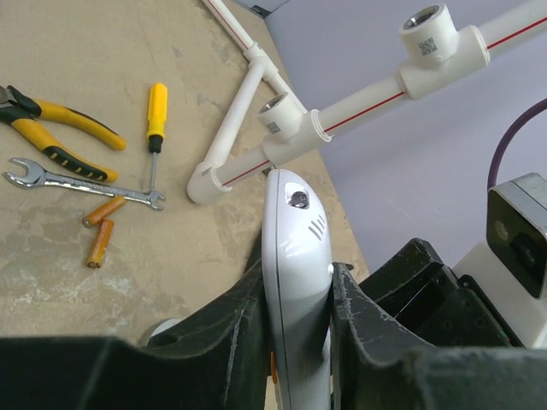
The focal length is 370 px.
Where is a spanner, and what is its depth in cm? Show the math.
Position in the image: (38, 178)
Edges: (26, 174), (163, 207)
Span in the image = √((163 - 26)² + (207 - 174)²) = 141 px
True span ≈ 11.9 cm
Distance from the camera = focal length · true span / span in the image = 370 · 11.9 / 141 = 31.2 cm
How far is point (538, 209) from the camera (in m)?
0.152
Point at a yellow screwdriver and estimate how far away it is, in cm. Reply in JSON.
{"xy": [159, 93], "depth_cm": 42.4}
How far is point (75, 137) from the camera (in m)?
0.331
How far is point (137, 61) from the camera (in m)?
0.435
